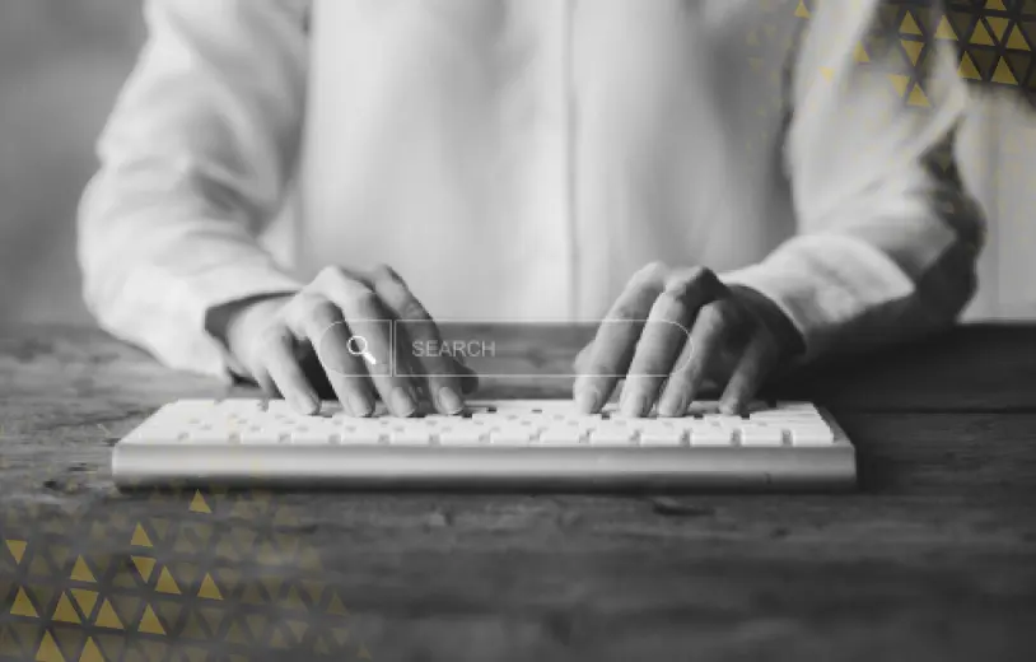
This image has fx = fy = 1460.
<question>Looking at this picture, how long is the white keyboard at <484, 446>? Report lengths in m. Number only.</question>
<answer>0.278</answer>
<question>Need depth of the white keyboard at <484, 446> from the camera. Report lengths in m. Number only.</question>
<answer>0.557</answer>
